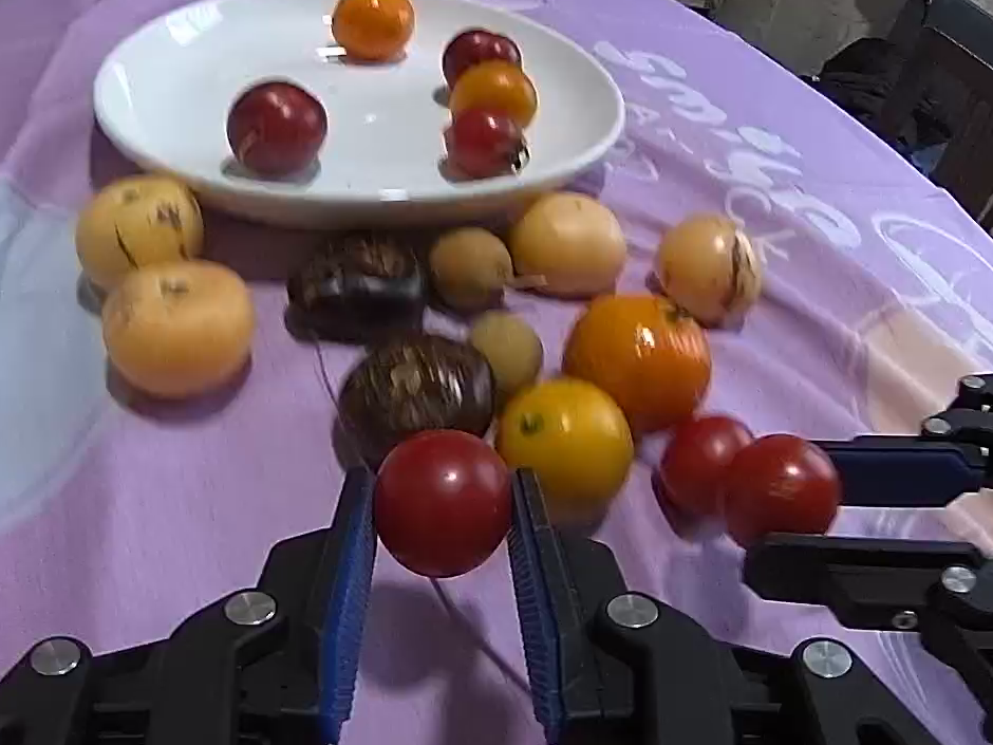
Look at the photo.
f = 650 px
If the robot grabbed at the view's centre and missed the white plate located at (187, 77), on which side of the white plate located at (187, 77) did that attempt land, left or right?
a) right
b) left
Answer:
a
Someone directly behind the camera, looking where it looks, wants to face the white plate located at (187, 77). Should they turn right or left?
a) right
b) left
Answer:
b
